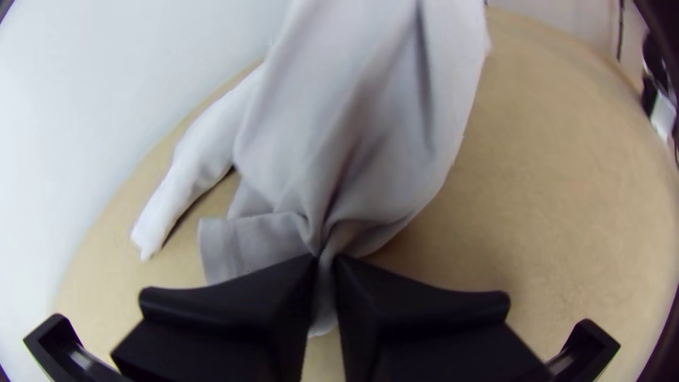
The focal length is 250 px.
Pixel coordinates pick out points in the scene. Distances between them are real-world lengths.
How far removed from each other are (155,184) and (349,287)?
0.26 meters

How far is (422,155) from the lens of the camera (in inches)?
4.72

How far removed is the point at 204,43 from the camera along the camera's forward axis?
1.081 feet

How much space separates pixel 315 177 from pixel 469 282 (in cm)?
9.1

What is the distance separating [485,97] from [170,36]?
440mm

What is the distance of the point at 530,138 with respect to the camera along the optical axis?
129 mm

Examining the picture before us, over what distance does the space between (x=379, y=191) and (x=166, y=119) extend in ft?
1.27

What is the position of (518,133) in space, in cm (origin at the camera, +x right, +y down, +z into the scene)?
(14.4, -4.5, 13.5)

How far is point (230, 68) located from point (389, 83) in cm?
38.5

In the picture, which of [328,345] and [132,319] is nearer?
[328,345]

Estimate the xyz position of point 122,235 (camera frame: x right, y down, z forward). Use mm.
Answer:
(-226, 47, 201)

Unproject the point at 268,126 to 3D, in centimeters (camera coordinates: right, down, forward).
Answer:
(-3.1, -3.7, 13.1)

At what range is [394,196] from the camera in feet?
0.39

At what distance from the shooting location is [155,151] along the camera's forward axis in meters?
0.29

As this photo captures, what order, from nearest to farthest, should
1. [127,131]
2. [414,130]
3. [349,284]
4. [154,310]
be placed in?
[154,310] < [349,284] < [414,130] < [127,131]

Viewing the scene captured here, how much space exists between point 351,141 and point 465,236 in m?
0.08

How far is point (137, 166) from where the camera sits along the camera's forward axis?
290 mm

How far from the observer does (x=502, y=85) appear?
6.73 inches

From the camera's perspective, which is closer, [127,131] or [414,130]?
[414,130]

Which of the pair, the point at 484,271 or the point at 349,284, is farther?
the point at 484,271

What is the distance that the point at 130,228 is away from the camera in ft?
0.66

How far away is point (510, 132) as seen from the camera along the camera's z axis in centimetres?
13.7

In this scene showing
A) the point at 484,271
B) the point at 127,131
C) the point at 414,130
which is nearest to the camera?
the point at 484,271
